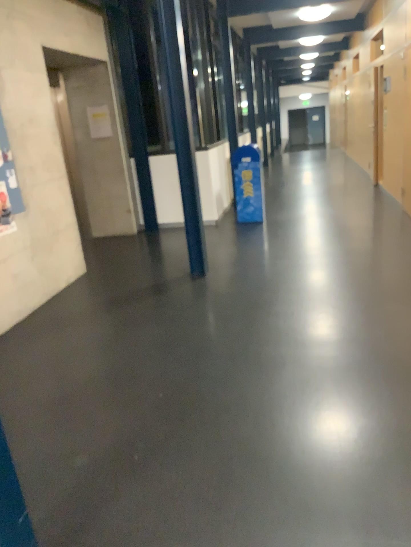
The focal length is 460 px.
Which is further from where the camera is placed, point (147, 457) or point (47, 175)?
point (47, 175)

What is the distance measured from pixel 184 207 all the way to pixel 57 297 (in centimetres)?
147

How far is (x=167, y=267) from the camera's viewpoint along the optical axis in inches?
192

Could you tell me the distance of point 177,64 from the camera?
4.07 metres

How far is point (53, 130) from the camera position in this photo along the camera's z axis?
4.66 m

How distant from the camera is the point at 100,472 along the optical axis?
206 cm

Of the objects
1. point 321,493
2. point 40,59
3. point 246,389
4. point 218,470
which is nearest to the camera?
point 321,493

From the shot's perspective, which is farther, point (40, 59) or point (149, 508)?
point (40, 59)

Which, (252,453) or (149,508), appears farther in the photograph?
(252,453)

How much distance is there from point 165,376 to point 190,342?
462mm

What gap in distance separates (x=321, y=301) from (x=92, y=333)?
1.79 m

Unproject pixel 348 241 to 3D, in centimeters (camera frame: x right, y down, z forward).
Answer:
(155, -28, 497)

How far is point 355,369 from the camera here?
2625mm

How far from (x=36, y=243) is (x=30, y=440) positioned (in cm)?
223

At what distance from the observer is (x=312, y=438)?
6.96ft

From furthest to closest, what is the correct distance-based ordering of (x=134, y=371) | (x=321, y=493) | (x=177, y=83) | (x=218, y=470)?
(x=177, y=83)
(x=134, y=371)
(x=218, y=470)
(x=321, y=493)

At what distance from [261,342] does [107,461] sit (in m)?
1.34

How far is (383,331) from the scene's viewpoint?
3.03 m

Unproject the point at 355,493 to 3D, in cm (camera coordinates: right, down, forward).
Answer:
(59, 88, 179)

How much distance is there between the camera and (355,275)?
13.3 ft

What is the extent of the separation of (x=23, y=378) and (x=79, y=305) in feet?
3.98

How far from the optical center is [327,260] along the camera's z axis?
4.49 metres

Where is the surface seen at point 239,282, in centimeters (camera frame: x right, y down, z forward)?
(32, 13, 424)
